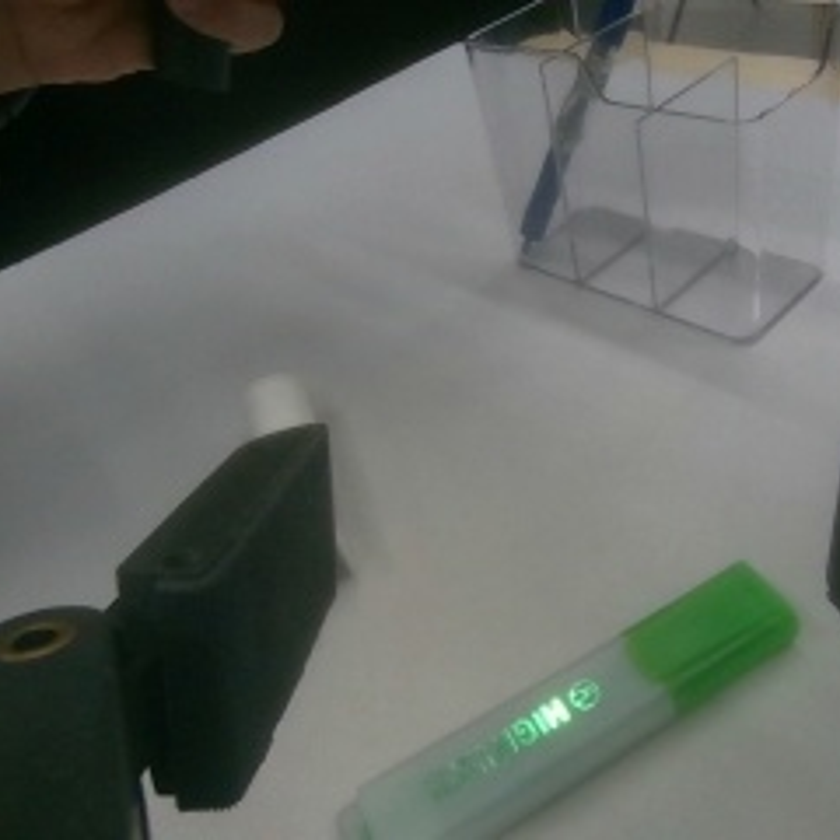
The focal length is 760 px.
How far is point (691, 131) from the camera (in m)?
0.241
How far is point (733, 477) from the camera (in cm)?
24.1
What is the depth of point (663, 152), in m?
0.254
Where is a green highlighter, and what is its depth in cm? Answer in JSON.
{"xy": [579, 712], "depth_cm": 18.0}
